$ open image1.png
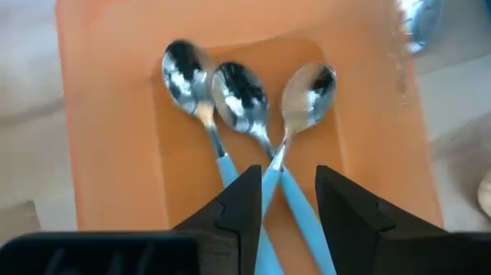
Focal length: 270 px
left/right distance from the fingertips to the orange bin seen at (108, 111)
From here, 10.1 centimeters left.
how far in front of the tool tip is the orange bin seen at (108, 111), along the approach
It's 5.0 centimeters.
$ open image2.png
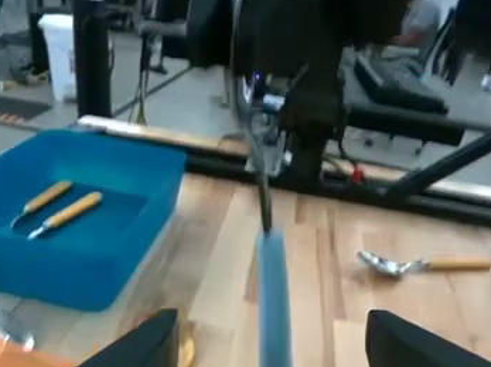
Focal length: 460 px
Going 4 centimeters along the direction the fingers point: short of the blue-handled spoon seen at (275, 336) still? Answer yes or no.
No.
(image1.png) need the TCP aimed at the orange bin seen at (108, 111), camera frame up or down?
Should be up.
